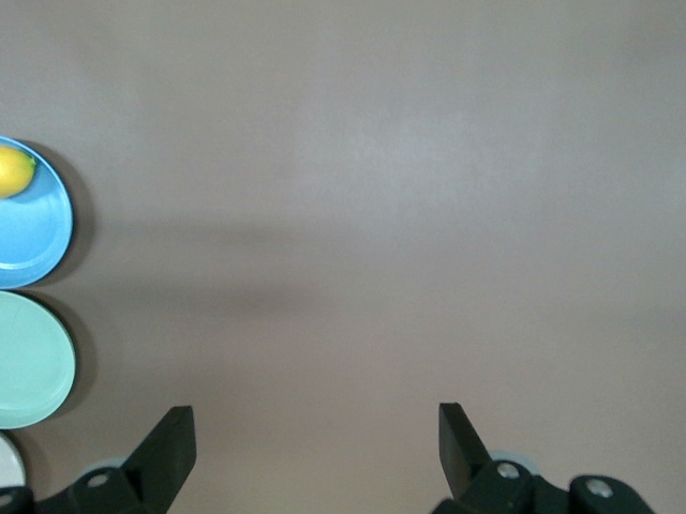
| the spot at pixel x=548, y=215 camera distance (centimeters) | 57.1 |
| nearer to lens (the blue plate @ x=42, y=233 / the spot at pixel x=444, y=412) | spot at pixel x=444, y=412 |
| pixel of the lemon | x=12, y=172 |
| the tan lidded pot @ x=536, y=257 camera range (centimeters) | not in this picture |
